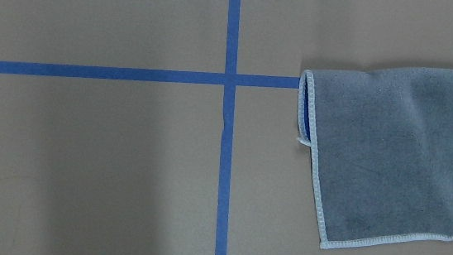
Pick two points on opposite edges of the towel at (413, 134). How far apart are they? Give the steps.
Real span ≈ 15.7 cm
Edges: (412, 67), (417, 239)
Apparent span = √((417 - 412)² + (239 - 67)²) = 172 px
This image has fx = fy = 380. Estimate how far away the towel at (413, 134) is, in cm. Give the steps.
Depth = focal length · real span / apparent span = 380 · 15.7 / 172 = 34.7 cm
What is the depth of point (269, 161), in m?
0.34
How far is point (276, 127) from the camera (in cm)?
33.8
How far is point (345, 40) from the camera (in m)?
0.34
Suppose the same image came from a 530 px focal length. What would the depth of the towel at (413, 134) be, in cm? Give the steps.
Depth = focal length · real span / apparent span = 530 · 15.7 / 172 = 48.4 cm
